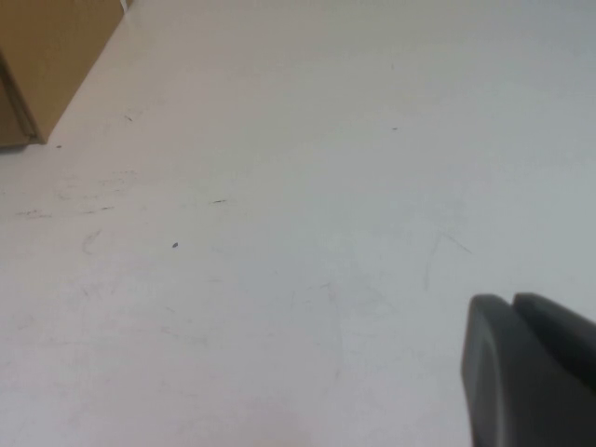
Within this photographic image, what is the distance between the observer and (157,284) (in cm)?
32.8

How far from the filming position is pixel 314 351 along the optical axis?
0.913 ft

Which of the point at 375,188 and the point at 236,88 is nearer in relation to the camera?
the point at 375,188

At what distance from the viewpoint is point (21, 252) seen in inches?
14.42

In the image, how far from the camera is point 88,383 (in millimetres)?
281

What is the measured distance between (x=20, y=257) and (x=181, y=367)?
0.15 meters

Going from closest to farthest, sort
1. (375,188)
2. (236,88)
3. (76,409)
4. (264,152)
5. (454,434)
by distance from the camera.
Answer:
(454,434), (76,409), (375,188), (264,152), (236,88)

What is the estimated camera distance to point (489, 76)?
1.547ft

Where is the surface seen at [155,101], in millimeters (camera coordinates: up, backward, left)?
(121, -511, 122)

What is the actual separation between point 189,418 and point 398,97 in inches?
12.45

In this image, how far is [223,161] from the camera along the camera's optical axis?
42.1cm

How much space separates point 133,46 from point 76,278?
36.9 cm

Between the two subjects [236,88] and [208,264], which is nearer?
[208,264]

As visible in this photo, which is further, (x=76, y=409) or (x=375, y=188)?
(x=375, y=188)

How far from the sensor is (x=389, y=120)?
43.8 centimetres

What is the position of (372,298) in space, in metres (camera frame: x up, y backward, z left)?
(-0.034, -0.300, -0.044)

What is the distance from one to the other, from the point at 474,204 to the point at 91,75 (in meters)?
0.41

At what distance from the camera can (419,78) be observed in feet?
1.59

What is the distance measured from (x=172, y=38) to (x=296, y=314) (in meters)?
0.44

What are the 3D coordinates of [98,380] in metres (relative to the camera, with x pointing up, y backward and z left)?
(-0.072, -0.281, 0.095)

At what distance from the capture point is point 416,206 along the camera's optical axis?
35.5 cm

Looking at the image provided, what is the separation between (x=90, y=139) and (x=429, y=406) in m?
0.35

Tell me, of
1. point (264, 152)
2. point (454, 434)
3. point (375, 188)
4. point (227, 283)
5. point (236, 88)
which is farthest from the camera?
point (236, 88)
